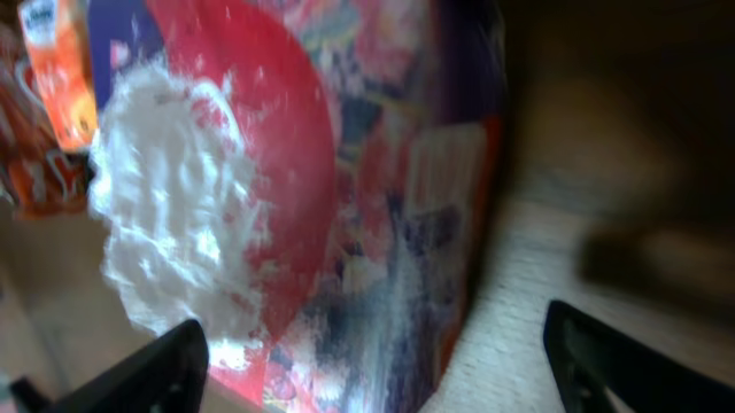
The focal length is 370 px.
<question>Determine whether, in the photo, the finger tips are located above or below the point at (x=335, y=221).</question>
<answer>Below.</answer>
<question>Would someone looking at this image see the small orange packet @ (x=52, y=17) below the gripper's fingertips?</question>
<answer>No.</answer>
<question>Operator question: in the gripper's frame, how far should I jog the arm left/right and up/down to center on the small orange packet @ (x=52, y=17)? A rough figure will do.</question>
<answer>Left by 14 centimetres, up by 8 centimetres.</answer>
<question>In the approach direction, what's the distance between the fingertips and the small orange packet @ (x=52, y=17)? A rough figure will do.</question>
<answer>11 centimetres.</answer>
